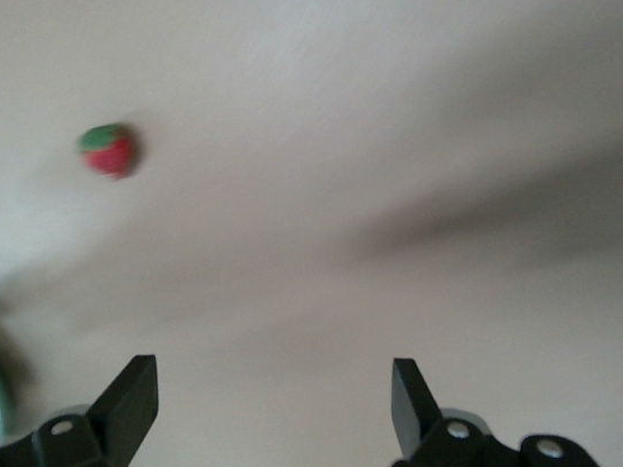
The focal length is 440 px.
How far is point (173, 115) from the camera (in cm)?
27.5
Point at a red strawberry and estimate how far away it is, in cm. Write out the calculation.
Pixel: (106, 144)
Edges: (81, 151), (134, 151)
Size in pixels = 134 − 81 = 53 px
Actual size ≈ 3.3 cm
Depth = focal length × actual size / size in pixels = 440 × 3.3 / 53 = 27.4 cm
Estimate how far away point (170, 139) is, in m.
0.282
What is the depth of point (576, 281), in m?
0.238
